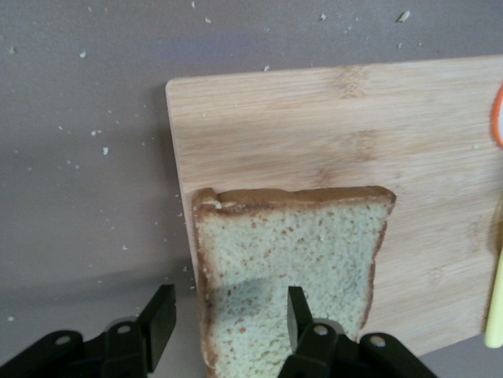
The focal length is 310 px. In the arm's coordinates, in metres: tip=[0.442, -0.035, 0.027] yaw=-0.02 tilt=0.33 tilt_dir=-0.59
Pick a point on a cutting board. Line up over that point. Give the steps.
Cutting board: pixel (404, 127)
Going straight down, the gripper lands at: (232, 297)
Error right in the image ≈ 0.113 m
Error up in the image ≈ 0.087 m
Image right, in the arm's axes = (cos(yaw), sin(yaw)) = (cos(-0.02), sin(-0.02)) = (1.000, -0.020)
Image up, in the arm's axes = (-sin(yaw), cos(yaw)) = (0.020, 1.000)
Move = error right × image right + error up × image up = 0.113 × (1.000, -0.020) + 0.087 × (0.020, 1.000) = (0.115, 0.085) m
Target = tip + move = (0.442, -0.035) + (0.115, 0.085) = (0.557, 0.050) m
Length of the move = √(0.115² + 0.085²) = 0.143 m
Lined up to begin with (within 0.02 m)? 0.143 ≥ 0.02, so no
